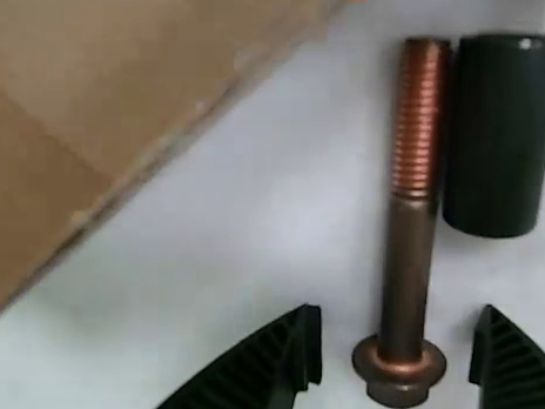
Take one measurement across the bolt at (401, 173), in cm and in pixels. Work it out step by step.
True span ≈ 8.3 cm
Endpoints: (397, 407), (404, 43)
Apparent span = √((404 − 397)² + (407 − 43)²) = 364 px
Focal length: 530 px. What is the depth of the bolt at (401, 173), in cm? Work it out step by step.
Depth = focal length × true span ÷ apparent span = 530 × 8.3 ÷ 364 = 12.1 cm
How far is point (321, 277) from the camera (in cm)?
12.9
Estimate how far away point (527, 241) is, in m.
0.126
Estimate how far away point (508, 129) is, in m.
0.103
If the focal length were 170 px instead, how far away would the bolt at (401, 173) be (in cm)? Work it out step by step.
Depth = focal length × true span ÷ apparent span = 170 × 8.3 ÷ 364 = 3.9 cm
